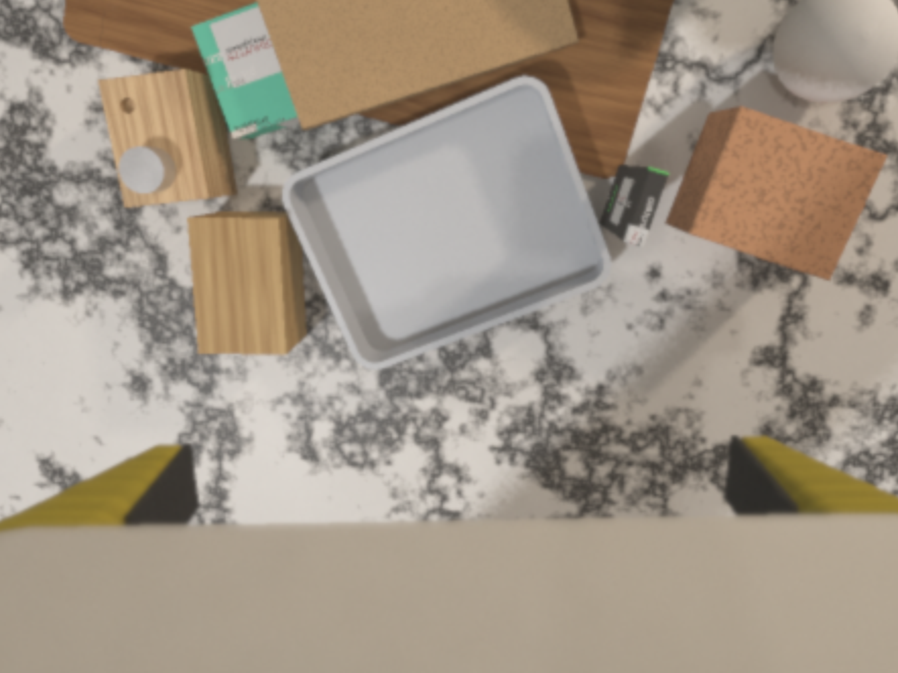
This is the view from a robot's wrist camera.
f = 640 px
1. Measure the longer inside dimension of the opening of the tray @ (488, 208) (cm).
13.5 cm
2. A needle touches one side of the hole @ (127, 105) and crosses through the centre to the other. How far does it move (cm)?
0.7 cm
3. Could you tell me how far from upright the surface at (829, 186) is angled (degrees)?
90 degrees
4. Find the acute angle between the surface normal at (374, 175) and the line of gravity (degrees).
0 degrees
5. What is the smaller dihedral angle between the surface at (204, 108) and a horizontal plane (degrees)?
90 degrees
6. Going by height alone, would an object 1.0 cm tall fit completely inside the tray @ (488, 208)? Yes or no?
yes
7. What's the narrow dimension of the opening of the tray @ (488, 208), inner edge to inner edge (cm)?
10.2 cm
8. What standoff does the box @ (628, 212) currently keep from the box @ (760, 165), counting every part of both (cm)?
2.4 cm
